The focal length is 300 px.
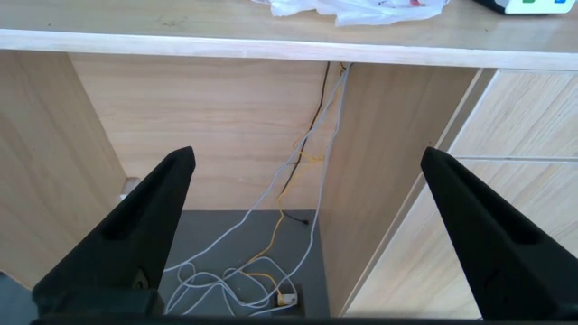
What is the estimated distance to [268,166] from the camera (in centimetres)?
109.8

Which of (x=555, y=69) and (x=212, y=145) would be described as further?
(x=212, y=145)

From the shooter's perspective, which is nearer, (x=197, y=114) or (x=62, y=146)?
(x=62, y=146)

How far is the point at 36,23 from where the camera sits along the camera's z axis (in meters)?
0.291

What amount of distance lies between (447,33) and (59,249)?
37.70 inches

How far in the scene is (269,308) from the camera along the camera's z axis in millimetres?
1052

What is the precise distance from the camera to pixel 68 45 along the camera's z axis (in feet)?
0.963

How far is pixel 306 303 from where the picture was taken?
42.16 inches

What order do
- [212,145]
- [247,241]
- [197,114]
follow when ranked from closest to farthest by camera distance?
[197,114], [212,145], [247,241]

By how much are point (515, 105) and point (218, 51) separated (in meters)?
0.360

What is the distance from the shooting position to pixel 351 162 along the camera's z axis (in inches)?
31.41

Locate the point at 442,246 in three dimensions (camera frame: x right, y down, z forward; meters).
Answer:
(0.308, 0.146, 0.580)

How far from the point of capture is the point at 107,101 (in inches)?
35.03

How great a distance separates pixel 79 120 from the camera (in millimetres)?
833

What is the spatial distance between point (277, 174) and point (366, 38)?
2.774 ft

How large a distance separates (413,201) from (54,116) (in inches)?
33.18

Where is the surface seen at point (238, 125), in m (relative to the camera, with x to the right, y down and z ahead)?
(-0.145, -0.146, 0.956)

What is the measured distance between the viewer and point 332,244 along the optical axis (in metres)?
1.013

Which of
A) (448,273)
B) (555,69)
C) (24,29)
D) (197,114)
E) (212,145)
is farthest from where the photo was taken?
(212,145)

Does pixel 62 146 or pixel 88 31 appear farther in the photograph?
pixel 62 146

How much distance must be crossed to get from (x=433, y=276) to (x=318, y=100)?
1.803 ft

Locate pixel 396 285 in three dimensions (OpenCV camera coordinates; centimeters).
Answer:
(26.8, 27.2, 70.9)

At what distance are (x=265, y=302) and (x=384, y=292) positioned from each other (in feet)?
1.579
